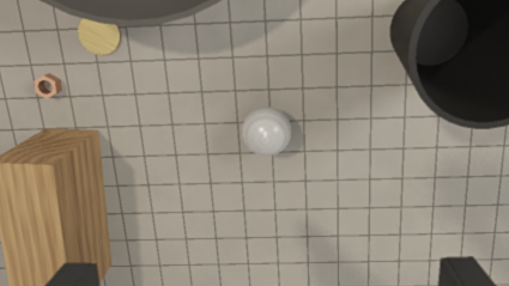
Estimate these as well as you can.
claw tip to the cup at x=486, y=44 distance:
0.172m.
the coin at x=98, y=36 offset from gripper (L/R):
Left 0.105m.
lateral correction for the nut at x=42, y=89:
Left.
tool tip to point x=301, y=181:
0.156m.
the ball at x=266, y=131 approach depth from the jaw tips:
0.121m.
